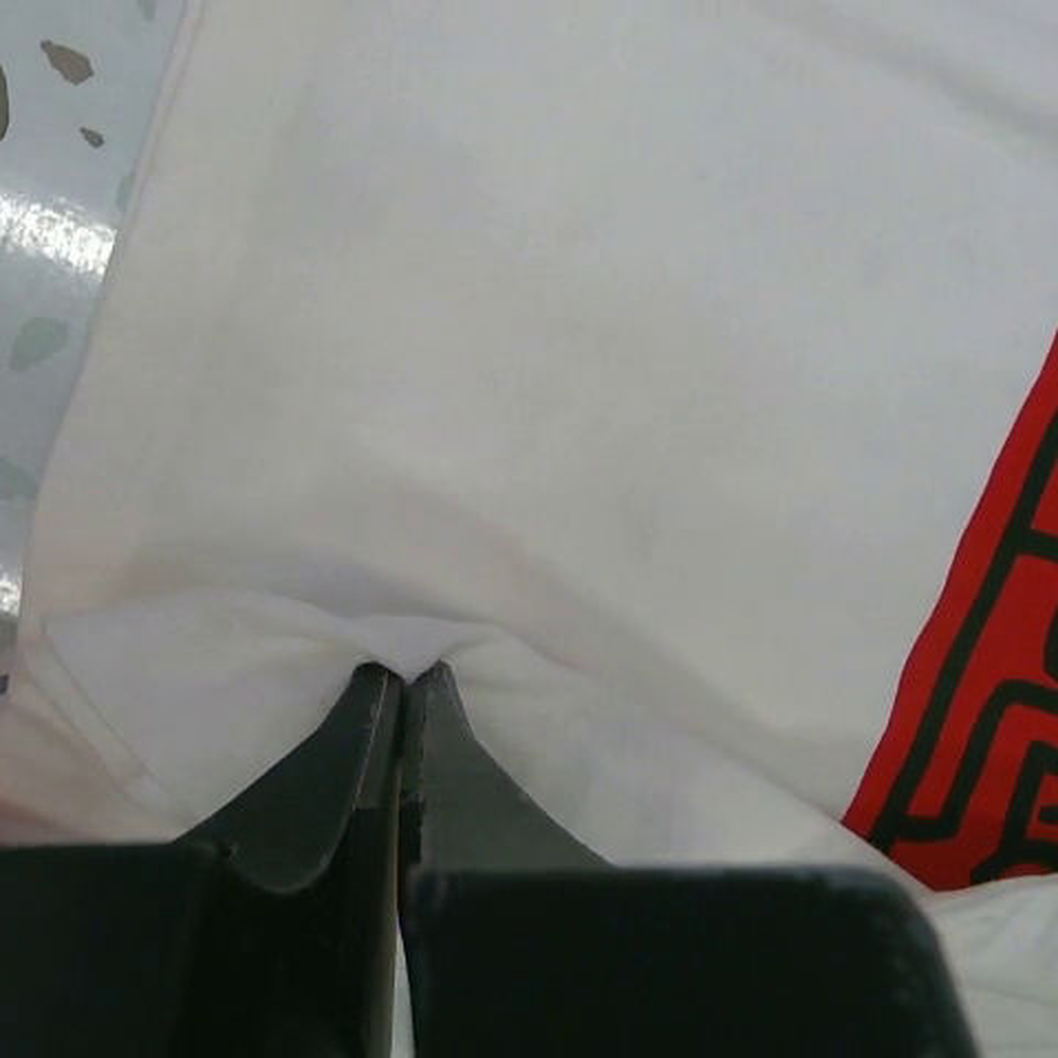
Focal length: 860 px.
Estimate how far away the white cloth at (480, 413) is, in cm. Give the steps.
True size ≈ 23.1 cm
Opposite edges: (76, 394), (1003, 438)
Size in pixels = √((1003 - 76)² + (438 - 394)²) = 928 px
Distance from the camera = focal length · true size / size in pixels = 860 · 23.1 / 928 = 21.4 cm
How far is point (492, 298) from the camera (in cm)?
20.1
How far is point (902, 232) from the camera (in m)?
0.211
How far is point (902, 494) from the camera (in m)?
0.221
